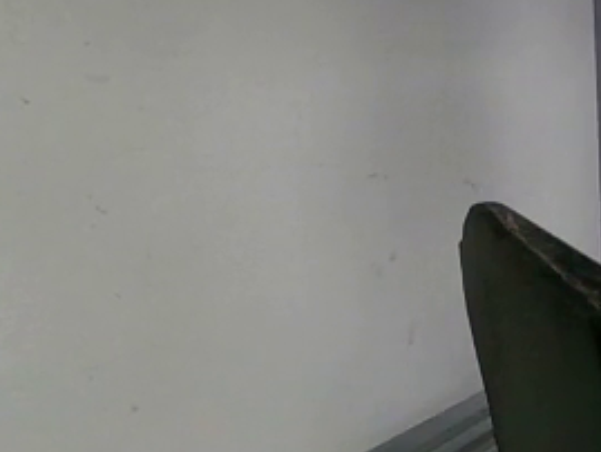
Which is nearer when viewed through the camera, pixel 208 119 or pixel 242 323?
pixel 208 119

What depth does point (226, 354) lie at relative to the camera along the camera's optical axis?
42.3 cm

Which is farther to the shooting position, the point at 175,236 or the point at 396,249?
the point at 396,249

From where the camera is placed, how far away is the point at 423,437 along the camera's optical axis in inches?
22.33

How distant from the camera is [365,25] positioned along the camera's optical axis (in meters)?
0.497

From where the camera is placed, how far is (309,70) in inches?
18.10

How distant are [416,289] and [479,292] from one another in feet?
1.361

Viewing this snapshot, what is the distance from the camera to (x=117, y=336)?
371 mm

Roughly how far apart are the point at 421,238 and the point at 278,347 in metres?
0.144

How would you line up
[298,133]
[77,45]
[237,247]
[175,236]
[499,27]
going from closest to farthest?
[77,45] < [175,236] < [237,247] < [298,133] < [499,27]

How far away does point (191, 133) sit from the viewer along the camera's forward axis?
0.397m

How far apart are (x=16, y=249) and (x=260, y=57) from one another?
0.532 feet

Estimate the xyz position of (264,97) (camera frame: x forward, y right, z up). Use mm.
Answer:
(433, -18, 64)

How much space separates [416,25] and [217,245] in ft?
0.702

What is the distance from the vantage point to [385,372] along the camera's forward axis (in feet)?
1.735

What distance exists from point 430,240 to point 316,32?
166 mm

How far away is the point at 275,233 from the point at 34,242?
0.143 meters

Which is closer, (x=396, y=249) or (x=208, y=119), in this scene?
(x=208, y=119)

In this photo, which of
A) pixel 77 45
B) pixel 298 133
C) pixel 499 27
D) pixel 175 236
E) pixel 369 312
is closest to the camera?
pixel 77 45

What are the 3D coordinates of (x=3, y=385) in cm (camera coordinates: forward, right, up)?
(32.9, -11.1, -5.9)

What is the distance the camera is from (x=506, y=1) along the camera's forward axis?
63.3 centimetres

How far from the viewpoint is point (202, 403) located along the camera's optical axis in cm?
41.3

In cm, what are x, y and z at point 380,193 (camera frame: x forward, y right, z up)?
(51.7, 4.6, 2.0)
